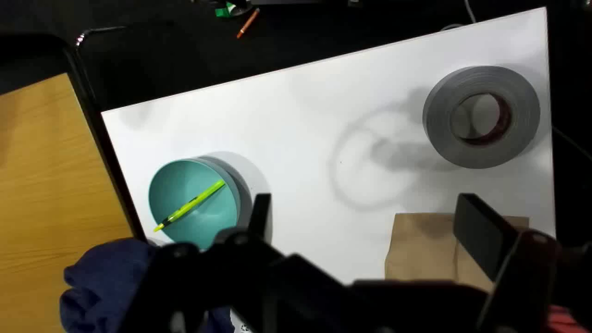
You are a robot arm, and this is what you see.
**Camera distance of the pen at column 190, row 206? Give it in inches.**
25.0 in

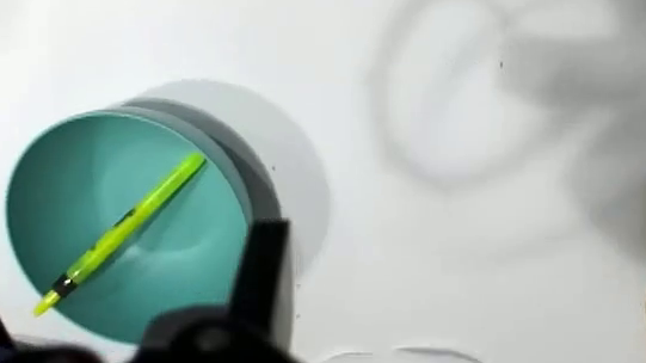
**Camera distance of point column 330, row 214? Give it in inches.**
24.7 in

